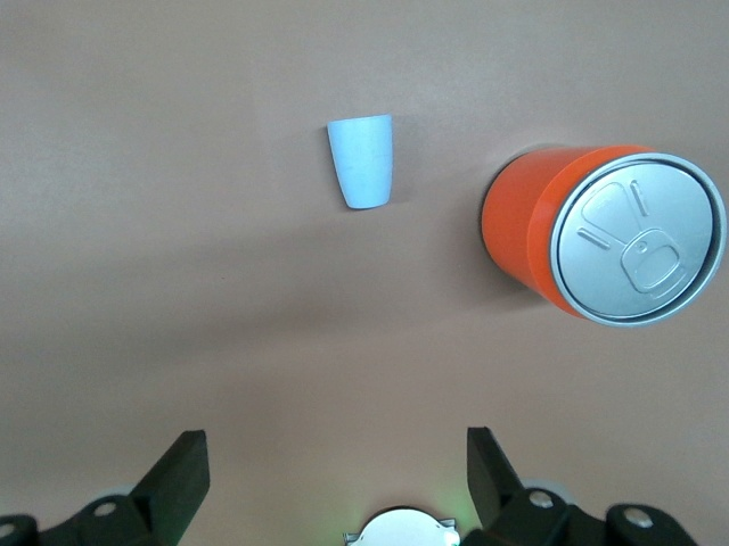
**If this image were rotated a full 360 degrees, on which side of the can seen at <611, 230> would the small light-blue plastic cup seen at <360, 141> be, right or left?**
Left

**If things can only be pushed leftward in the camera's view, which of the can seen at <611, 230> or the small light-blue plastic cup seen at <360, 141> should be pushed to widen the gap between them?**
The small light-blue plastic cup

